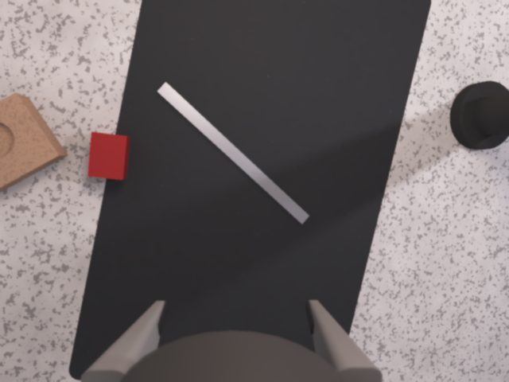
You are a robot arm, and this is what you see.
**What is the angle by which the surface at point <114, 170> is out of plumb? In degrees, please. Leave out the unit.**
90

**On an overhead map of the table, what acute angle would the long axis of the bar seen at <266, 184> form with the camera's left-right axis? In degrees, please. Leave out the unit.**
42

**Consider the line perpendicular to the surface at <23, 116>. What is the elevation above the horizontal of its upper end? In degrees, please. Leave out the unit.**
90

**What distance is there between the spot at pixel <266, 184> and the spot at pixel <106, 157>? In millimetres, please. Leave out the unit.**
181

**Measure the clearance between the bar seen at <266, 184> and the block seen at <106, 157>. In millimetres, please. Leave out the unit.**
57

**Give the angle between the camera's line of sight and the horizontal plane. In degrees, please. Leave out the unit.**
76

